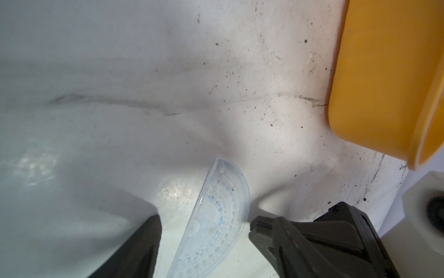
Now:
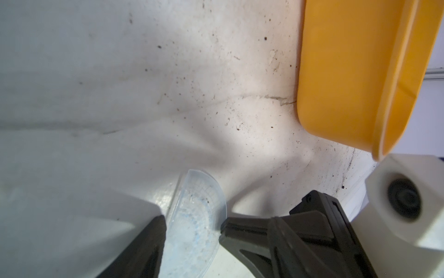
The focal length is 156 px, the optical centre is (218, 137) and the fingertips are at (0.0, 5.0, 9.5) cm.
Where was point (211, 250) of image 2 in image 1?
[234, 236]
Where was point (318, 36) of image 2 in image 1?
[356, 42]
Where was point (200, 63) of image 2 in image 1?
[247, 60]
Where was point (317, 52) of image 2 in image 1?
[354, 57]
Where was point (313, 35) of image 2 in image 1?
[351, 40]
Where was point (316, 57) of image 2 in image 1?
[352, 62]
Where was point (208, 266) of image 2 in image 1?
[230, 249]
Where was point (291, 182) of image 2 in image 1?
[314, 184]
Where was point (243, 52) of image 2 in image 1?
[284, 53]
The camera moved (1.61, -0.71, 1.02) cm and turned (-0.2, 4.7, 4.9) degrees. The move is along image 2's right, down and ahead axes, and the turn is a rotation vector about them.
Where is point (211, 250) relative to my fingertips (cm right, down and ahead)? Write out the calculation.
In image 1: (234, 236)
Lens distortion: small
With the camera's turn undone = (234, 236) rotated by (0.2, -4.7, -4.9) degrees = (229, 233)
Shift in x = 229 - 211 = 18 px
Pixels from centre = 229 - 218 = 11 px
Depth = (focal length × move right - pixels from centre × move ahead) / shift = (156 × 1.61 - 11 × 1.02) / 18 = (251.16 - 11.22) / 18 = 239.94 / 18 = 13.3 cm
Right of the camera ≈ -0.6 cm
Down from the camera ≈ 9.1 cm
Offset = (right, down, depth) - fingertips = (-0.6, 9.1, 13.3) - (0.0, 5.0, 9.5) = (-0.6, 4.1, 3.8) cm
Between the fingers? no
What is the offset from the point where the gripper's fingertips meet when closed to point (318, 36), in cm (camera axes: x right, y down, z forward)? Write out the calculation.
In image 1: (356, 42)
Lens distortion: small
With the camera's turn undone = (356, 42) rotated by (0.2, -4.7, -4.9) degrees = (327, 37)
Shift in x = 327 - 318 = 9 px, too small to triangulate
Estimated depth ≈ 11.8 cm
Right of the camera ≈ 7.6 cm
Down from the camera ≈ -7.1 cm
Offset = (right, down, depth) - fingertips = (7.6, -7.1, 11.8) - (0.0, 5.0, 9.5) = (7.6, -12.1, 2.3) cm
Between the fingers? no
